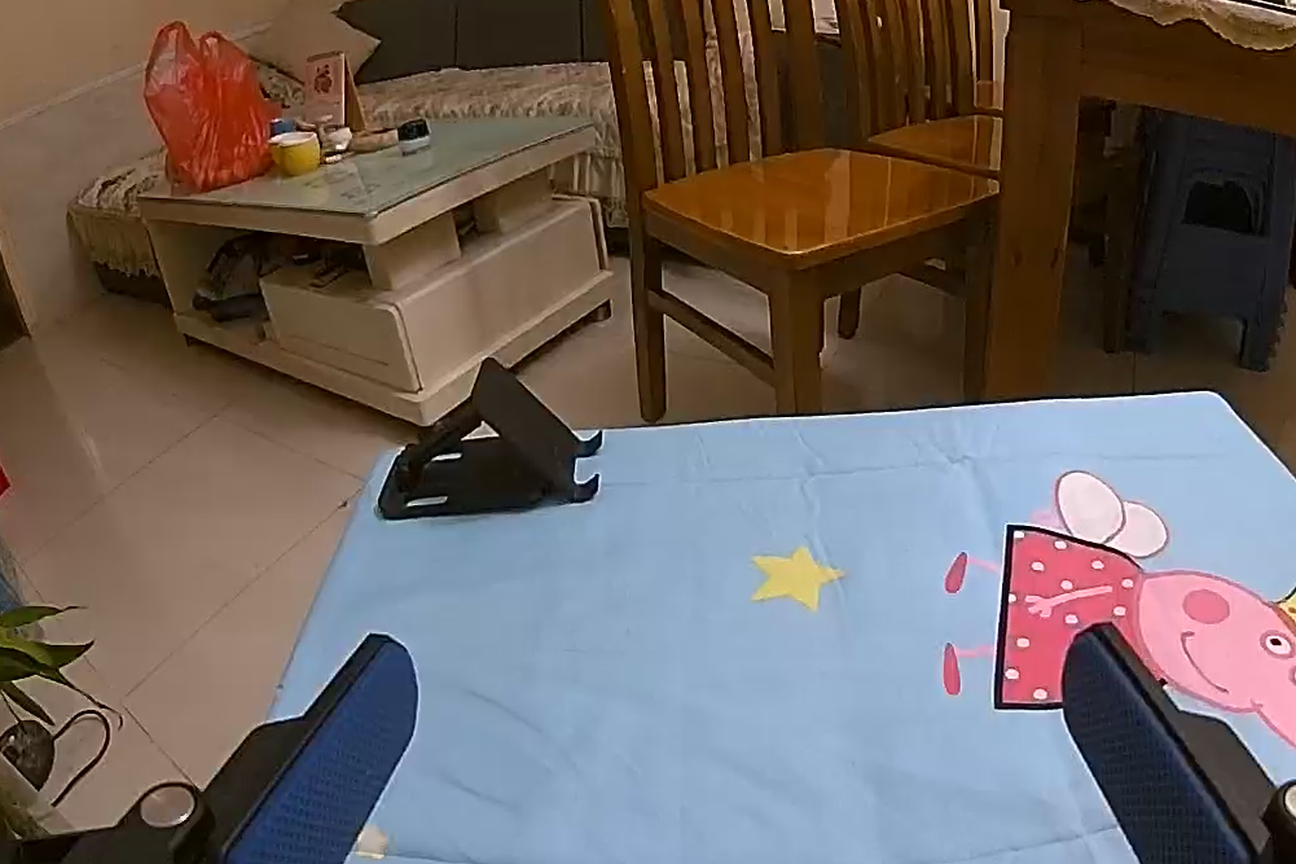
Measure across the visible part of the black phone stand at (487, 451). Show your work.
Physical size ≈ 9.1 cm
Edges: (482, 364), (491, 511)
Size in the image = sqrt((491 - 482)^2 + (511 - 364)^2) = 147 px
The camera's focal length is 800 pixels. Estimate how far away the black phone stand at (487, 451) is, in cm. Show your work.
Depth = focal length * physical size / size in the image = 800 * 9.1 / 147 = 49.5 cm
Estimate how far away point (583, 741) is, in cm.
33.5
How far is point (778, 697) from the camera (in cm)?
35.4
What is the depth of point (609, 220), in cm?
183.9
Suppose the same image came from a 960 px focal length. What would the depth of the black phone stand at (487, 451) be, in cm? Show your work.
Depth = focal length * physical size / size in the image = 960 * 9.1 / 147 = 59.4 cm
